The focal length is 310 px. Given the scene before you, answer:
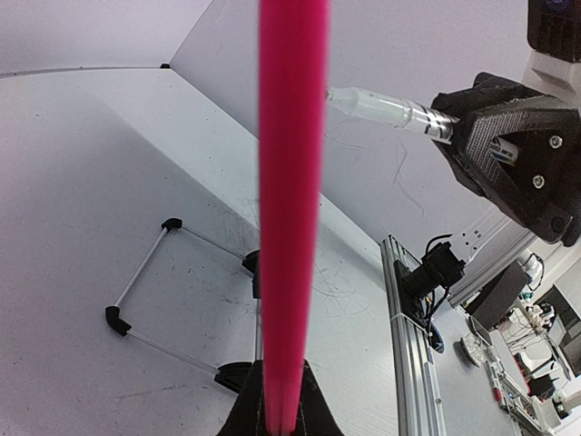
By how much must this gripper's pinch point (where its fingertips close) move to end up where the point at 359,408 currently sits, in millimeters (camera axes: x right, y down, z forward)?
(91, 179, 213)

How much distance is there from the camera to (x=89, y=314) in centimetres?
19.7

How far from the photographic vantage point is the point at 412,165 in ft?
2.306

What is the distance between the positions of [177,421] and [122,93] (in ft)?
1.626

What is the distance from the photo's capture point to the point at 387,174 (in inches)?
28.58

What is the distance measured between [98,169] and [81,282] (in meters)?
0.152

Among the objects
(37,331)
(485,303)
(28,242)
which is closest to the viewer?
(37,331)

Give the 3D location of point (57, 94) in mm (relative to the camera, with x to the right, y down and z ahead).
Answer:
(-319, -168, 336)

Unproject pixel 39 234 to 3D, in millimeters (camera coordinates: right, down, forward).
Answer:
(-206, 19, 206)

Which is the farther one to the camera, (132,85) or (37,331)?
(132,85)

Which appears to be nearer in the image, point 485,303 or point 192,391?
point 192,391

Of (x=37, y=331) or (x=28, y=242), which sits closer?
(x=37, y=331)

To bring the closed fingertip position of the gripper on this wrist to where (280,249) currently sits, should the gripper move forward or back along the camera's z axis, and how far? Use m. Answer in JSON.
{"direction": "back", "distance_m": 0.057}

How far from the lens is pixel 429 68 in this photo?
0.601 meters

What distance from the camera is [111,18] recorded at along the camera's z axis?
41.9 centimetres

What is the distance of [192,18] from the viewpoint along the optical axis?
25.12 inches

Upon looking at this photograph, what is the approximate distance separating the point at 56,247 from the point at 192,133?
1.173 feet

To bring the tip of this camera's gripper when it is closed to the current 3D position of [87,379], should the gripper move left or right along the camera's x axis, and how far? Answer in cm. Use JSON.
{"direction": "left", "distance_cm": 13.4}

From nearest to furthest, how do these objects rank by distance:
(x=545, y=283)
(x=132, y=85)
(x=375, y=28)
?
1. (x=132, y=85)
2. (x=375, y=28)
3. (x=545, y=283)

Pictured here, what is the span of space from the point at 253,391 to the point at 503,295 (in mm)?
1547

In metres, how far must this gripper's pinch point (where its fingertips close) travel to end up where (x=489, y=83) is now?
0.156

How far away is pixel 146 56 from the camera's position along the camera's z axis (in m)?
0.617

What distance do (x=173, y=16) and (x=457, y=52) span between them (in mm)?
652

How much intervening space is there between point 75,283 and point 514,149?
11.88 inches

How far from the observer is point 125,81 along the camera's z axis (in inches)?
19.58

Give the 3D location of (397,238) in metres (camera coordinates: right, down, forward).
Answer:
(0.304, 0.069, 0.782)

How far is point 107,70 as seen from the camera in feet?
1.568
